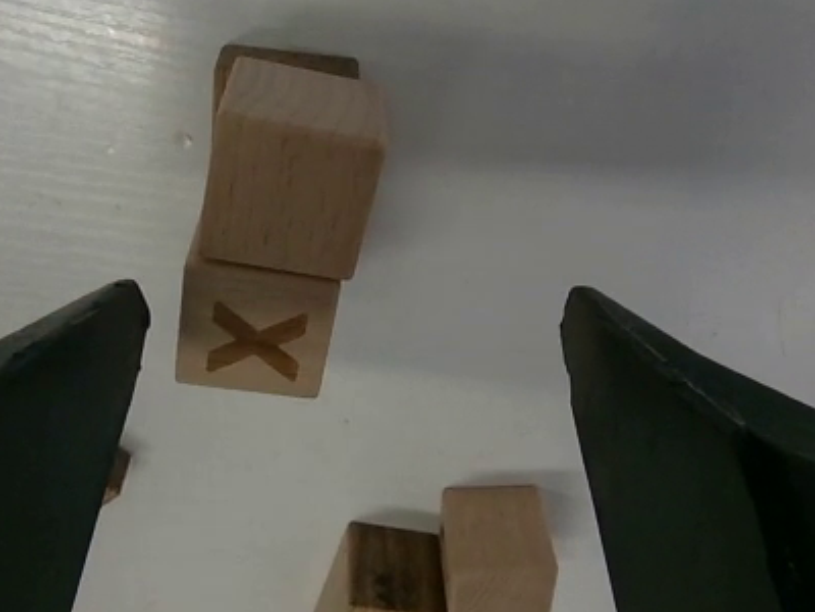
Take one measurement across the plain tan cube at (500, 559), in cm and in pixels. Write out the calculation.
True size ≈ 3.2 cm
Opposite edges: (443, 562), (555, 558)
Size in pixels = √((555 − 443)² + (562 − 558)²) = 112 px
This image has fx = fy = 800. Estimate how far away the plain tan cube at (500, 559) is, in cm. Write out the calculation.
Distance from the camera = focal length × true size ÷ size in pixels = 800 × 3.2 ÷ 112 = 22.9 cm
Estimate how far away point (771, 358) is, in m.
0.225
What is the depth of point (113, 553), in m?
0.253
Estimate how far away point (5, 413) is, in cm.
9.8
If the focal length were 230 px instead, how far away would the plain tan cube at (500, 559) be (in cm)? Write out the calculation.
Distance from the camera = focal length × true size ÷ size in pixels = 230 × 3.2 ÷ 112 = 6.6 cm
